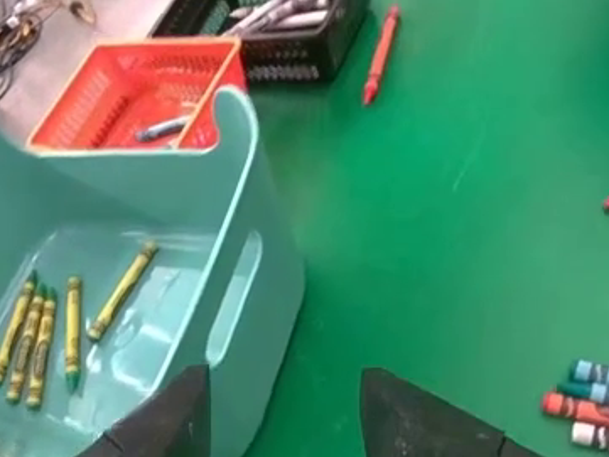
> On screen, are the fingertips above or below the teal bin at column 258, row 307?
below
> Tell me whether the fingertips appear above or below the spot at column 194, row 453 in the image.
above
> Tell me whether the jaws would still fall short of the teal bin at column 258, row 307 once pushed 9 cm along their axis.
yes
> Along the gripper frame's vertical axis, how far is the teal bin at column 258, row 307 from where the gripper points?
down by 3.6 cm
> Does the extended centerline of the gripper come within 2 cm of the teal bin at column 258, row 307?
no
